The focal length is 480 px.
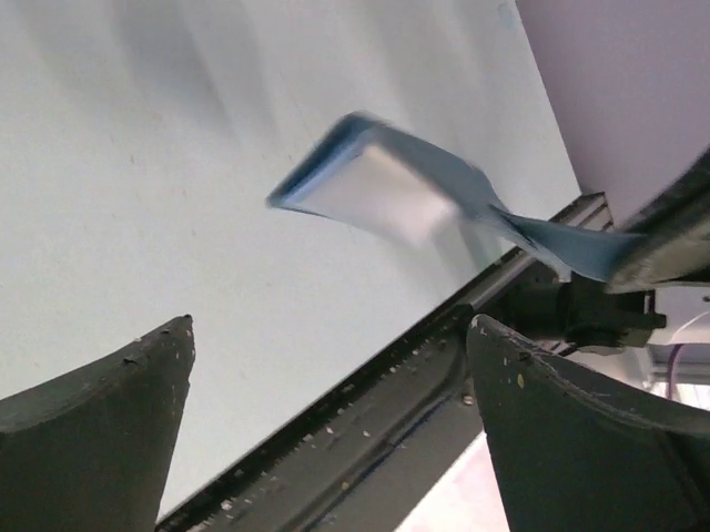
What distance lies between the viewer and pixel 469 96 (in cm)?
56.5

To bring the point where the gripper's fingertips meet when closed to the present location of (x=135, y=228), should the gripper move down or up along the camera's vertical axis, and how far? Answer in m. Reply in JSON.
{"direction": "up", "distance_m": 0.044}

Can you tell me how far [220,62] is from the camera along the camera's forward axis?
36.4cm

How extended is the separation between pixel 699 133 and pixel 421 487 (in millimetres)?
571

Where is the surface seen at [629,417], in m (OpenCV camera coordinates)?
(0.041, 0.023, 0.073)

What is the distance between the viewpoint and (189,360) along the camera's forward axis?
0.470ft

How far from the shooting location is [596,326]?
44.2cm

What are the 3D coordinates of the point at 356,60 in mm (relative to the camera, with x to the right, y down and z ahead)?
(1, -197, 456)

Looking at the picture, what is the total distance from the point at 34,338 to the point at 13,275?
0.125 ft

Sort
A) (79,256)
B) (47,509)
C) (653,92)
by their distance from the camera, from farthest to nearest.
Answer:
1. (653,92)
2. (79,256)
3. (47,509)

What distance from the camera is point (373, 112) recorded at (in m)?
0.461

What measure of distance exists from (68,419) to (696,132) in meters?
0.768

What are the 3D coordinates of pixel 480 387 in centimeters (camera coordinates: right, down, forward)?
(3.6, 3.5, 13.7)

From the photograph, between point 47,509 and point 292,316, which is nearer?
point 47,509

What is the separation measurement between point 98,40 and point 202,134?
0.088 m

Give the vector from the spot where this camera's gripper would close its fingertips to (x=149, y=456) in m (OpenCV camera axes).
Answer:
(-0.041, 0.026, -0.038)

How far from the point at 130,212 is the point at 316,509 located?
258 millimetres

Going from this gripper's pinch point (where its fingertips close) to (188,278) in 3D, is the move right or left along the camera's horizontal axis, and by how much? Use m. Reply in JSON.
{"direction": "left", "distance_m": 0.108}

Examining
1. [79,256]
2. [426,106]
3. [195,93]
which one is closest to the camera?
[79,256]

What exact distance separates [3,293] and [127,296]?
0.066m

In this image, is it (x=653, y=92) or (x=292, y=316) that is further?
(x=653, y=92)

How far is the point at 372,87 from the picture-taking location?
465 mm

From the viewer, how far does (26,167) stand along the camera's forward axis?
0.273 meters

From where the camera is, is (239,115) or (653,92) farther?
(653,92)

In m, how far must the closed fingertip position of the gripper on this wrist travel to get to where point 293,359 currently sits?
0.233

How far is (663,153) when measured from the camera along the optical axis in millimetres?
667

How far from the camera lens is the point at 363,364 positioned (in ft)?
1.360
